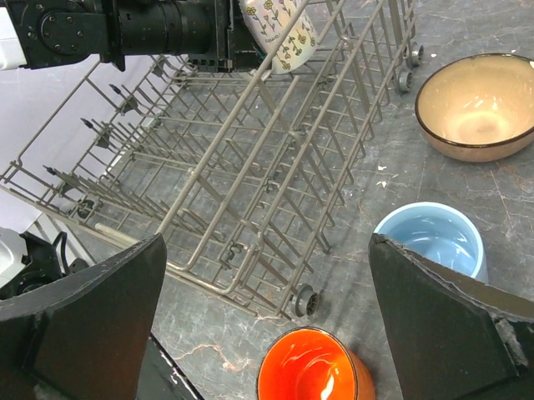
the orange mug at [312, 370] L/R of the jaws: right
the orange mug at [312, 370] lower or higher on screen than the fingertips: lower
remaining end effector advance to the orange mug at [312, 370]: 8 millimeters
